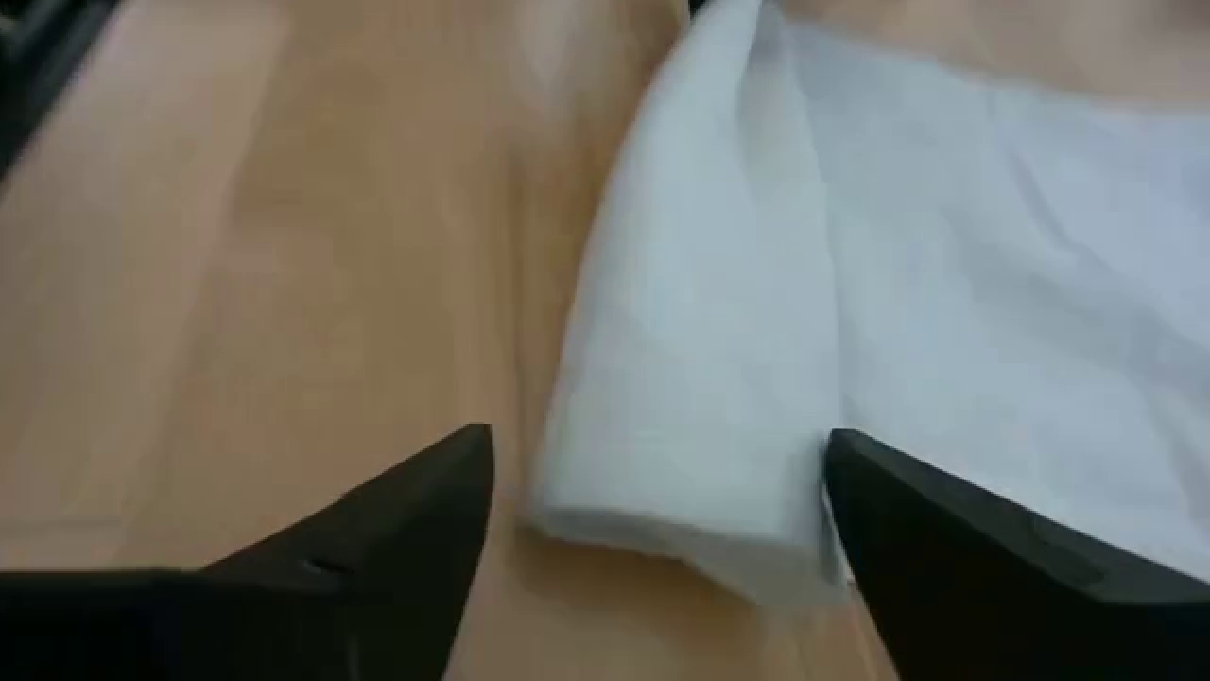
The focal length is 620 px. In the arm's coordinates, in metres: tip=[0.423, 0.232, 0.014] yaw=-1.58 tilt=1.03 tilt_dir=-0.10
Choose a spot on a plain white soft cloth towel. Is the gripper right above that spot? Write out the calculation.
Plain white soft cloth towel: at (897, 258)
Spot straight below the gripper: (669, 446)
Error right in the image ≈ 0.080 m
Error up in the image ≈ 0.081 m
Image right, in the arm's axes = (cos(yaw), sin(yaw)) = (cos(-1.58), sin(-1.58)) = (-0.009, -1.000)
Image up, in the arm's axes = (-sin(yaw), cos(yaw)) = (1.000, -0.009)
Move = error right × image right + error up × image up = 0.080 × (-0.009, -1.000) + 0.081 × (1.000, -0.009) = (0.080, -0.081) m
Goal = tip + move = (0.423, 0.232) + (0.080, -0.081) = (0.503, 0.151) m
Distance to move = √(0.080² + (-0.081)²) = 0.114 m
Lined up (within 0.02 m)? 0.114 ≥ 0.02, so no
